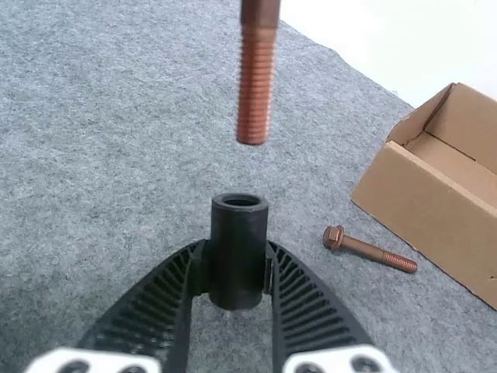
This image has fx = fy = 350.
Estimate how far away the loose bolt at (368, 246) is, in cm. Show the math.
Physical span ≈ 7.6 cm
Endpoints: (323, 233), (415, 261)
Span in the image = sqrt((415 - 323)^2 + (261 - 233)^2) = 96 px
Distance = focal length * physical span / span in the image = 350 * 7.6 / 96 = 27.7 cm
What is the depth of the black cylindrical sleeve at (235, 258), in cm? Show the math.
Physical span ≈ 4.2 cm
Endpoints: (232, 309), (239, 193)
Span in the image = sqrt((239 - 232)^2 + (309 - 193)^2) = 116 px
Distance = focal length * physical span / span in the image = 350 * 4.2 / 116 = 12.7 cm
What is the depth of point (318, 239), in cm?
27.2
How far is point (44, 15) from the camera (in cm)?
38.2
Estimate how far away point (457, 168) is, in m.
0.39
